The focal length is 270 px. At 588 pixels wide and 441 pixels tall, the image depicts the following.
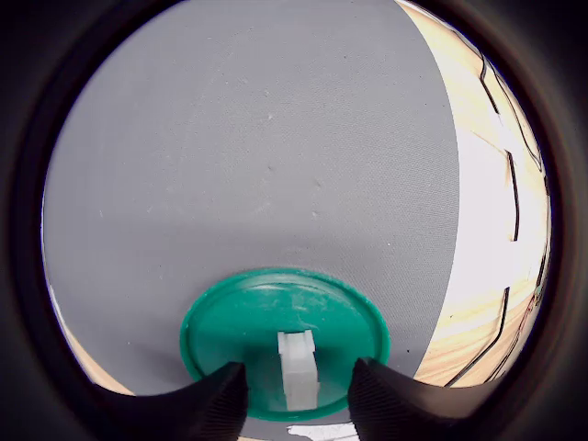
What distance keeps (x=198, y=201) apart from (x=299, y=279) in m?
0.044

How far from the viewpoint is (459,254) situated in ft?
0.304

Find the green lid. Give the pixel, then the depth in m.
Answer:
(263, 311), 0.086 m

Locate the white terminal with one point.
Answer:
(298, 368)

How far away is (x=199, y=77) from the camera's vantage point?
81 mm

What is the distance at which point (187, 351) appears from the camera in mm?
87

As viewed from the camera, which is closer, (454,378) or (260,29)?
(260,29)

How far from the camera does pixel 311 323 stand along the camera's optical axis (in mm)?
88

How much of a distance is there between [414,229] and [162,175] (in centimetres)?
9.9

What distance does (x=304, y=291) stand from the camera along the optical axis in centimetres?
8.6

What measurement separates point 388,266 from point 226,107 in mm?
85

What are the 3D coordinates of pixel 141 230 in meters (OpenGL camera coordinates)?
(-0.063, -0.001, -0.087)

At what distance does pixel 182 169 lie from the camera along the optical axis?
0.280 ft

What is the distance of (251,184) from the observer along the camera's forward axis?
0.284 feet

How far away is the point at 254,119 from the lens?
85 mm

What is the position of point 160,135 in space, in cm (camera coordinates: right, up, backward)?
(-5.5, 3.8, -8.3)

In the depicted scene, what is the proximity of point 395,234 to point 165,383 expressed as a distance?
5.55 inches
